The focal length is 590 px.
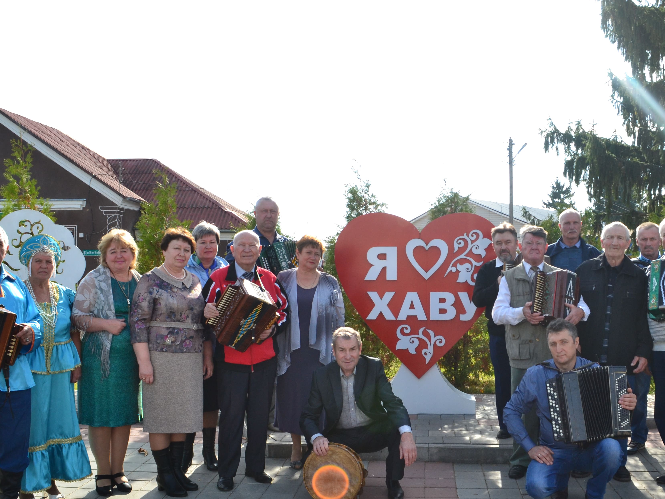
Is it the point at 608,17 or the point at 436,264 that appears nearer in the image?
the point at 436,264

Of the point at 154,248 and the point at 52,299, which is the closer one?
the point at 52,299

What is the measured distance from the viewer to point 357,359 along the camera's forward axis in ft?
14.7

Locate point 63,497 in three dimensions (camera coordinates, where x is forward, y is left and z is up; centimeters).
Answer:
(450, 203, -187)

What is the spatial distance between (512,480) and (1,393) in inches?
151

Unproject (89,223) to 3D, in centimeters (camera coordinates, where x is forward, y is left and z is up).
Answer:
(1903, 763, 78)

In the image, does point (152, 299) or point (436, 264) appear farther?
point (436, 264)

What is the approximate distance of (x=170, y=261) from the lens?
14.7 ft

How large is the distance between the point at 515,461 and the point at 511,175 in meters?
21.4

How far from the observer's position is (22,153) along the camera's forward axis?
38.1 feet

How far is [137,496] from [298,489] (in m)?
1.23

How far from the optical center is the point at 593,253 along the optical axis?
562 centimetres

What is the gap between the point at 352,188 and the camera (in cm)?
806

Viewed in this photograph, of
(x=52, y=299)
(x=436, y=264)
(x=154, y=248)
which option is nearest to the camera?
(x=52, y=299)

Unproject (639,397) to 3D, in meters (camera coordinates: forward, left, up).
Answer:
(5.09, -2.75, -1.32)

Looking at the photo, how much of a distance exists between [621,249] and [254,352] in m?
3.00

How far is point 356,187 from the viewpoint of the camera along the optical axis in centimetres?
806

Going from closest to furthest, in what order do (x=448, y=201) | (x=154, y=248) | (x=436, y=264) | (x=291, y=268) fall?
(x=291, y=268) < (x=436, y=264) < (x=448, y=201) < (x=154, y=248)

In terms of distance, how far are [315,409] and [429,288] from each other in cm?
263

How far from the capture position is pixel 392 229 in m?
6.68

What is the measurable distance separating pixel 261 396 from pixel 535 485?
216 cm

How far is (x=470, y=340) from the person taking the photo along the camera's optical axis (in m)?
8.09

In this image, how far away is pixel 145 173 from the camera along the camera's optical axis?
78.3 ft
